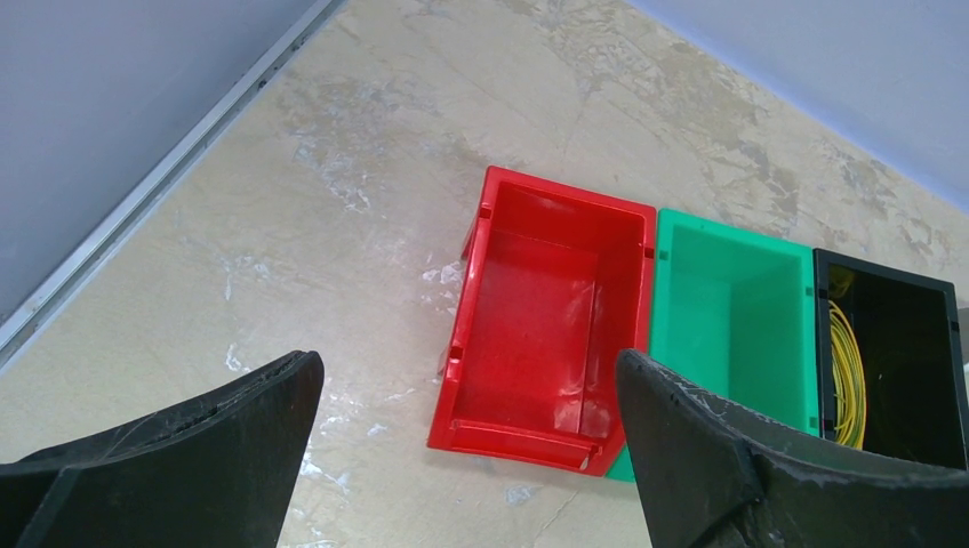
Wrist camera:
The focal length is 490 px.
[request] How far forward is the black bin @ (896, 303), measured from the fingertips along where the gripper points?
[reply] 0.165 m
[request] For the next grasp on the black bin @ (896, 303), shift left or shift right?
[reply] right
